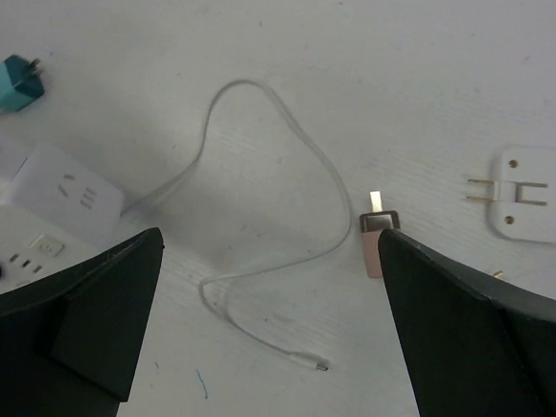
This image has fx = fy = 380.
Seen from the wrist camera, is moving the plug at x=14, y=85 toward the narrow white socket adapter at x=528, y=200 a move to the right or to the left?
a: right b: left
a
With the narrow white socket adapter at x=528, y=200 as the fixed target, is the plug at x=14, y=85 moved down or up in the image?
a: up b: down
b
